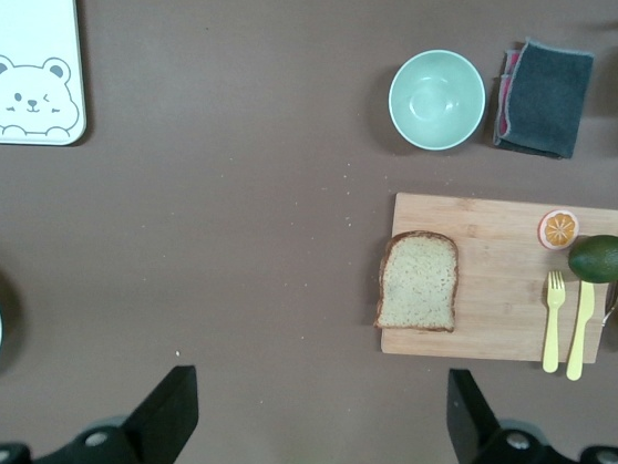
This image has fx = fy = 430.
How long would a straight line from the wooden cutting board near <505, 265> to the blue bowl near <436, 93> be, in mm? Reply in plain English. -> Measured in 3D, the distance from the wooden cutting board near <505, 265> to the blue bowl near <436, 93> is 261 millimeters.
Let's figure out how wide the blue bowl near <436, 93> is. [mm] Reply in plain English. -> A gripper closing on the blue bowl near <436, 93> needs an opening of about 119 millimeters.
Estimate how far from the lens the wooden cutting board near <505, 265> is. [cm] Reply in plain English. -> The wooden cutting board near <505, 265> sits 61.6 centimeters from the camera.
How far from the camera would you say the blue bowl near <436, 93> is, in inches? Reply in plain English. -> Seen from the camera, the blue bowl near <436, 93> lies at a depth of 22.2 inches.
